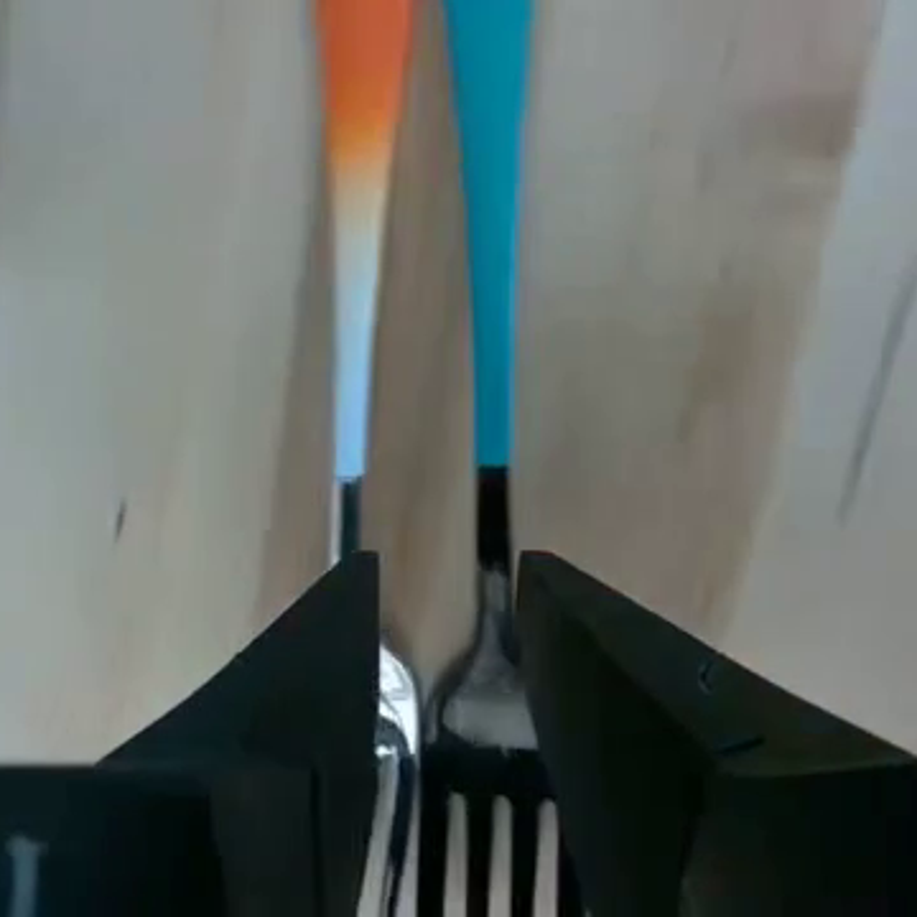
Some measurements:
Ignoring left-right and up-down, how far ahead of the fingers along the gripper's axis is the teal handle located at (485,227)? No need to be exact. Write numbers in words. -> three centimetres
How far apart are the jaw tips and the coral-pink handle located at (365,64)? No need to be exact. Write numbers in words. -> eight centimetres
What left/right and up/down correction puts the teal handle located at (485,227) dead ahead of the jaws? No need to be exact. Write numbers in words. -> right: zero centimetres and up: four centimetres
